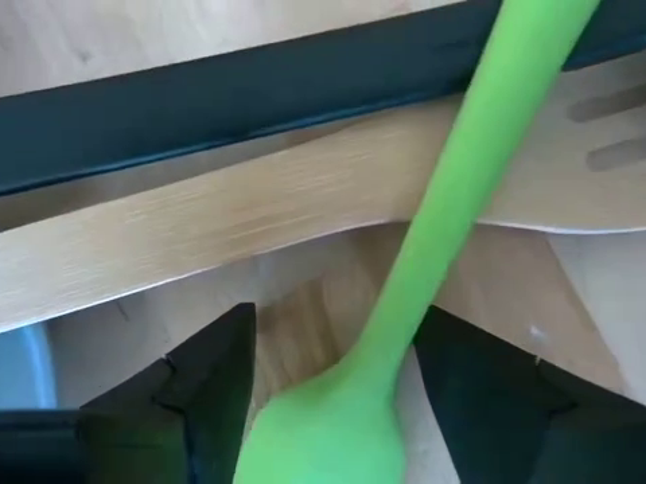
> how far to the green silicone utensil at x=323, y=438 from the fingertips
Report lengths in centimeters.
2.8 cm.
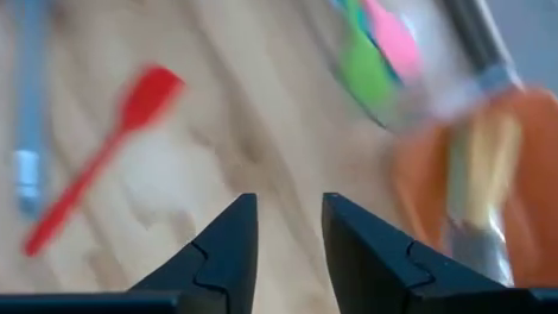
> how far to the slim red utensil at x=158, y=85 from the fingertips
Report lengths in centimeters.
27.8 cm.
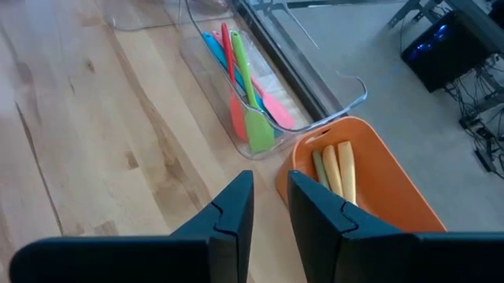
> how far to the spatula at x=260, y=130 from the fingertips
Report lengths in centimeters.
25.9 cm.
